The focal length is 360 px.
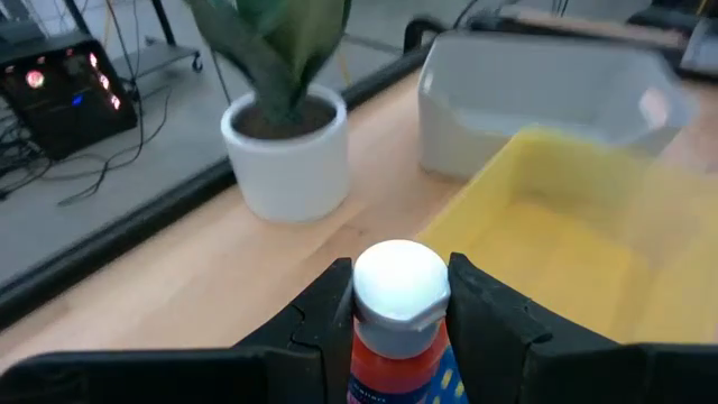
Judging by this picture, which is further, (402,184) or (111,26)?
(111,26)

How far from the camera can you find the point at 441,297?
0.309 feet

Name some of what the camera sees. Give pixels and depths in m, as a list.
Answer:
- red paint bottle [394,330]: 0.094 m

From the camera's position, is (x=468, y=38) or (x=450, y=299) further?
(x=468, y=38)

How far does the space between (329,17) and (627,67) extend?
0.942 feet

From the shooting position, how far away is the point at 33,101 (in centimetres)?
188.2

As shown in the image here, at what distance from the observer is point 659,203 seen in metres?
0.236

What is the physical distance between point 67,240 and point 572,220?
194.3 cm

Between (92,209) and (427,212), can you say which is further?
(92,209)

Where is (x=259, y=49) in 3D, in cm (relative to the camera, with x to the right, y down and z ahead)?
(-5.8, -8.9, 20.6)

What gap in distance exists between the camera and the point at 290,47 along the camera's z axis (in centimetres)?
21.3

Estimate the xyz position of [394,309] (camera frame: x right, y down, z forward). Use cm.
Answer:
(0.8, 2.6, 9.2)

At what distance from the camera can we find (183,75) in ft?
9.019

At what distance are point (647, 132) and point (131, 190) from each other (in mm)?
2052

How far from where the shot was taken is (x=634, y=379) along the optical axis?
1.52 inches

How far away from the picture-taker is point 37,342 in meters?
0.225

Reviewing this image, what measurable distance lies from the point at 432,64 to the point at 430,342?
11.92 inches

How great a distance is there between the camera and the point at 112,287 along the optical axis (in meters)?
0.253
